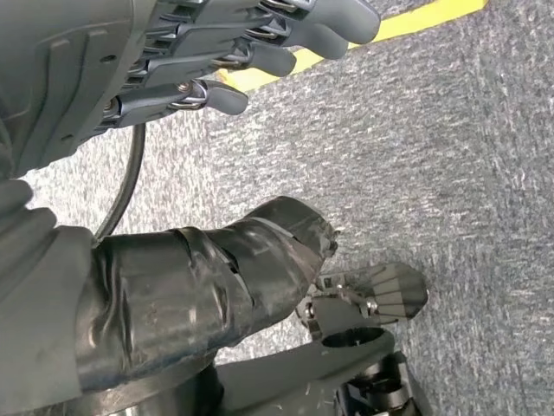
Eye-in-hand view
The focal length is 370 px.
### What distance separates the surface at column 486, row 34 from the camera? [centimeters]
I'd estimate 33.6 cm.

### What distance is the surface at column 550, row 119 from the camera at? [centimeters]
I'd say 31.5 cm.

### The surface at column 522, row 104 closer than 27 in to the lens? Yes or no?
yes

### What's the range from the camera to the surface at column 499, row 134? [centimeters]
The surface at column 499, row 134 sits about 33.2 cm away.

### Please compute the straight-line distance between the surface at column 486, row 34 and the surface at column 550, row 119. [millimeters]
roughly 97 mm

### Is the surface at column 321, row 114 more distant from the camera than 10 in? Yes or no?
yes

